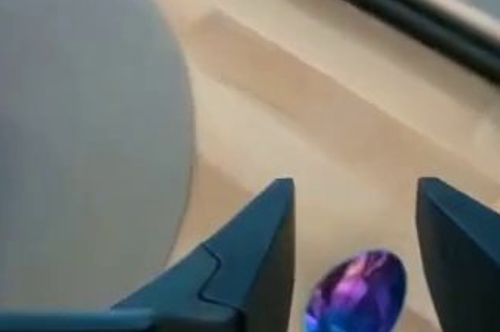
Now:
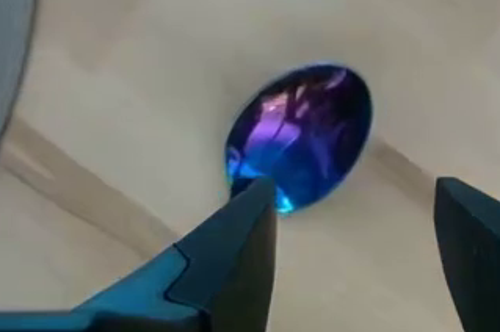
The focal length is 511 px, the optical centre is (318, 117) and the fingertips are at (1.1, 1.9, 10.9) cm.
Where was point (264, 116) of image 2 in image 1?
[344, 277]
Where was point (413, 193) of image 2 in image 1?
out of view
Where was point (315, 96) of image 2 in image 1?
[372, 267]
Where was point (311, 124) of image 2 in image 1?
[373, 283]
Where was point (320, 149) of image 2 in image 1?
[380, 299]
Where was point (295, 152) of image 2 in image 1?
[363, 303]
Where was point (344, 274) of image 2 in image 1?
out of view
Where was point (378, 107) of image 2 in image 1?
[409, 276]
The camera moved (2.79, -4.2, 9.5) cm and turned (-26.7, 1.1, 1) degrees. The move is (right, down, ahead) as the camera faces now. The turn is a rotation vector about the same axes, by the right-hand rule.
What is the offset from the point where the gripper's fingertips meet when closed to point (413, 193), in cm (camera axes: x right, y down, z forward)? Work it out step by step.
Same point in image 1: out of view, so can't triangulate
Depth ≈ 19.0 cm
Right of the camera = (x - centre x) × depth / focal length = (413 - 318) × 19.0 / 511 = 3.5 cm
Down from the camera = (y - centre y) × depth / focal length = (193 - 117) × 19.0 / 511 = 2.8 cm
From the fingertips = (right, down, depth) - fingertips = (3.5, 2.8, 19.0) - (1.1, 1.9, 10.9) = (2.4, 0.9, 8.1) cm
Between the fingers? no
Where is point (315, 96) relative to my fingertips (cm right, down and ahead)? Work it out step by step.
Same point in image 1: (372, 267)
Lens distortion: small
Corrected for the turn = (372, 267) rotated by (26.7, -1.1, -1) degrees = (361, 23)
Shift in y = 23 - 96 = -73 px
Pixels from centre = 23 - 117 = -94 px
Depth = (focal length × move down - pixels from centre × move ahead) / shift = (511 × (-4.2) - (-94) × 9.5) / (-73) = (-2146.2 - (-893)) / (-73) = -1253.2 / (-73) = 17.2 cm
Right of the camera = (x - centre x) × depth / focal length = (315 - 318) × 17.2 / 511 = -0.1 cm
Down from the camera = (y - centre y) × depth / focal length = (96 - 117) × 17.2 / 511 = -0.7 cm
From the fingertips = (right, down, depth) - fingertips = (-0.1, -0.7, 17.2) - (1.1, 1.9, 10.9) = (-1.2, -2.6, 6.3) cm
Between the fingers? no
